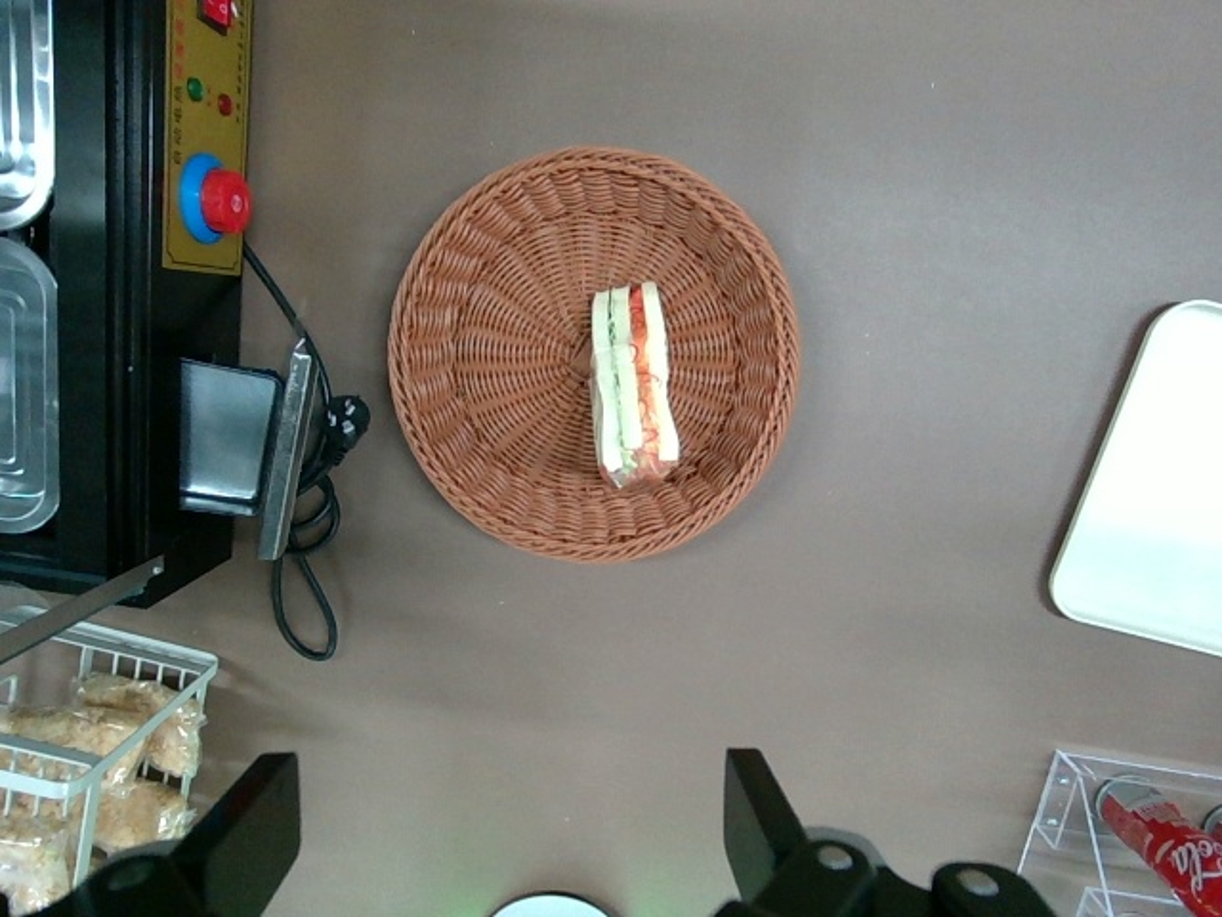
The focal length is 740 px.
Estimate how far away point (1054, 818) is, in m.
0.65
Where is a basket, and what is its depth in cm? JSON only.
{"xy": [489, 325], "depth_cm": 55.9}
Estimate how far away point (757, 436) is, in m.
0.54
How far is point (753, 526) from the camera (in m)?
0.60
